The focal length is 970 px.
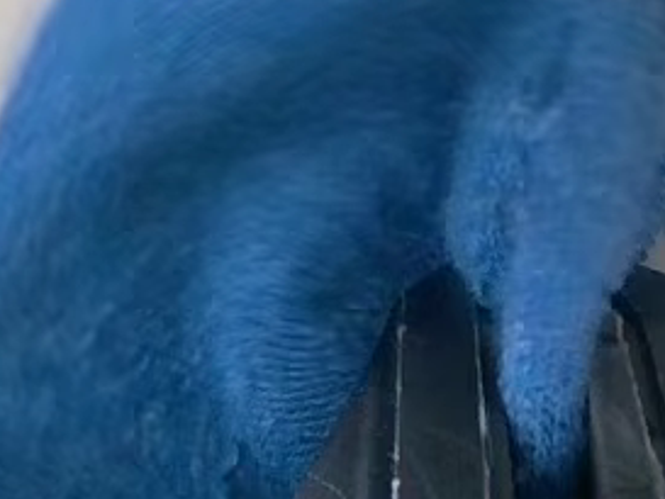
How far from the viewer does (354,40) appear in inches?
3.57

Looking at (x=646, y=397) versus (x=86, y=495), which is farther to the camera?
(x=86, y=495)

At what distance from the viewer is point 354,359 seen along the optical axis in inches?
3.46

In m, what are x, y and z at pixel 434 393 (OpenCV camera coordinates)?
(0.007, 0.010, 0.069)

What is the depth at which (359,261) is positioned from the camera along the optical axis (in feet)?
0.29

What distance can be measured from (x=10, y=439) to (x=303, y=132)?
38mm

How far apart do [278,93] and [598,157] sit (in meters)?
0.03

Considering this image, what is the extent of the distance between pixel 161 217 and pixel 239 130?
0.036ft

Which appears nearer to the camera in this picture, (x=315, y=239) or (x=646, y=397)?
(x=646, y=397)

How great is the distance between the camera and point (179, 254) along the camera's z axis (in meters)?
0.09

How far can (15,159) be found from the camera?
91mm

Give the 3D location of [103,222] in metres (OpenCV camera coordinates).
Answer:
(-0.021, -0.003, 0.092)

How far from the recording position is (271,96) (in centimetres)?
9.2

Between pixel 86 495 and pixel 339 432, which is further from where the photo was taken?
pixel 86 495

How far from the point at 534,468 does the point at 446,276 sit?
0.080 ft

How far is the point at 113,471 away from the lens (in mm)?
91

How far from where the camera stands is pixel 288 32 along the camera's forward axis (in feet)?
0.30

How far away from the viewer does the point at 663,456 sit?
0.211 feet

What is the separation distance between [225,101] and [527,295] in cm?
3.6

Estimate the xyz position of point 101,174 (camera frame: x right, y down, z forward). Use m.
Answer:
(-0.021, -0.007, 0.092)
